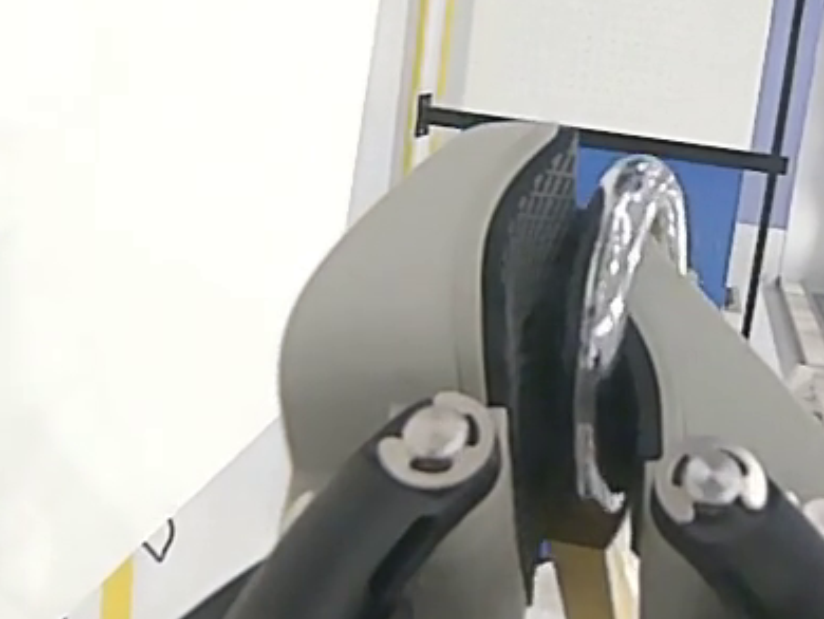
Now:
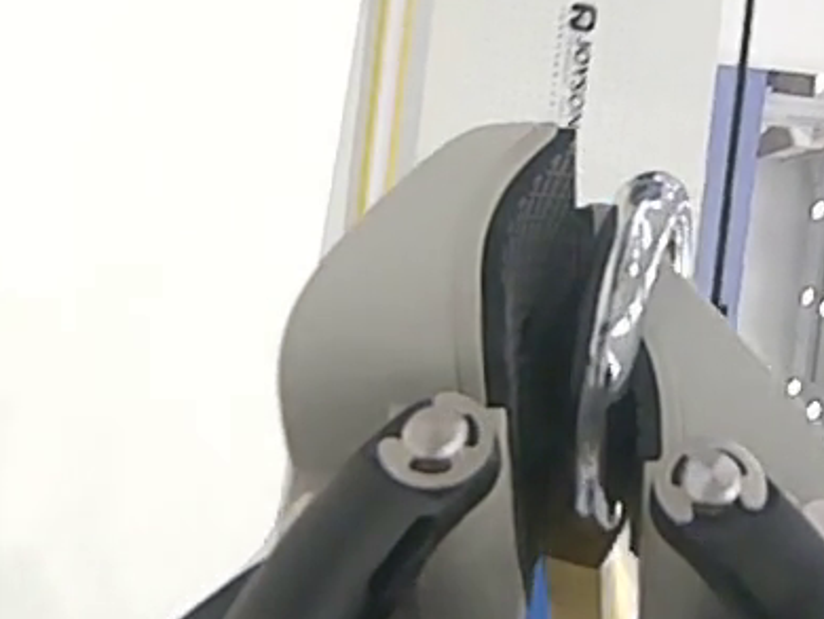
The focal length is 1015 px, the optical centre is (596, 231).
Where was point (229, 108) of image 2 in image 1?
out of view
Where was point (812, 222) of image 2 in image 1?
out of view
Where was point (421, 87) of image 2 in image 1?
out of view
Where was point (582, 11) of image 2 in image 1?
out of view
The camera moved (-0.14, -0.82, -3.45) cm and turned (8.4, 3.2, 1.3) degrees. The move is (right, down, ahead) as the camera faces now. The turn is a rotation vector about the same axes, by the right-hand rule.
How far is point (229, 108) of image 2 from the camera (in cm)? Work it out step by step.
Match in image 1: out of view, so can't triangulate
Estimated depth ≈ 48.8 cm
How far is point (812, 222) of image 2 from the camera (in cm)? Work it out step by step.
Match in image 1: out of view, so can't triangulate
Estimated depth ≈ 1059.2 cm
